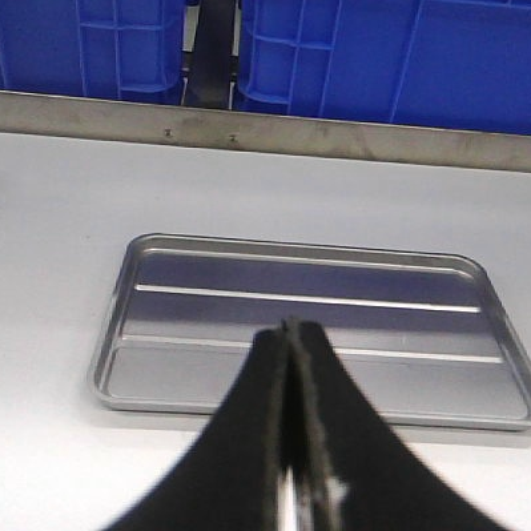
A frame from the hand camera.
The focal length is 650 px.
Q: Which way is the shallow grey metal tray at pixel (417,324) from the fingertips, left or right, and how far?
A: right by 0.080 m
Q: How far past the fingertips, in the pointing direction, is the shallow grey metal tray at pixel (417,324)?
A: 0.249 m
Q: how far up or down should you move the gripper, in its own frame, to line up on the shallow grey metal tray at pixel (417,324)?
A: down by 0.142 m
